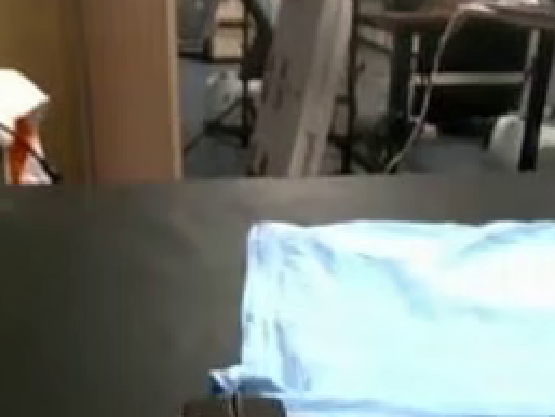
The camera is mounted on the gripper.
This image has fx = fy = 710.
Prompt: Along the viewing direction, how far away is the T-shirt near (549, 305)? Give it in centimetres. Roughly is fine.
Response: about 38cm

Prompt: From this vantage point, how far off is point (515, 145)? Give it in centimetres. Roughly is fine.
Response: about 304cm

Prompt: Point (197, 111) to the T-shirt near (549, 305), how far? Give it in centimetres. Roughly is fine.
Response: about 387cm

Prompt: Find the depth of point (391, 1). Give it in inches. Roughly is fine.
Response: about 97in

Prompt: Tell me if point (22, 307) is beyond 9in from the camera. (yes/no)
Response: yes

